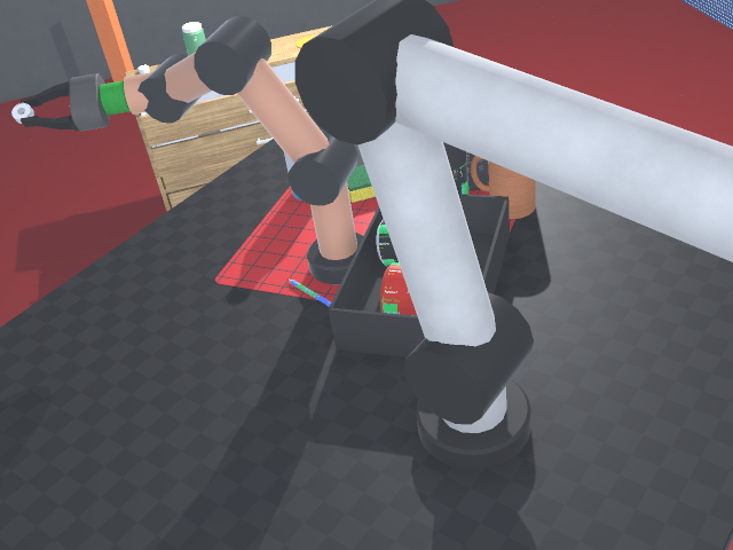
<question>For this image, determine the depth of pixel column 378, row 299. Round it.</question>
<answer>Around 1.3 meters</answer>
<question>Which is nearer to the camera, would you say: pixel column 228, row 336 or pixel column 472, row 256?</question>
<answer>Pixel column 472, row 256</answer>
<question>I want to know how far pixel column 369, row 328 is from the camera. Round it.</question>
<answer>Around 1.2 meters</answer>
<question>For this image, determine the depth of pixel column 255, row 143. Round it.</question>
<answer>Around 2.8 meters</answer>
<question>How far is pixel column 423, row 425 from me, looking through this camera? Round it.</question>
<answer>Around 1.0 meters</answer>
<question>From this vantage point, how far off is pixel column 726, row 268? Round it.</question>
<answer>Around 1.2 meters</answer>
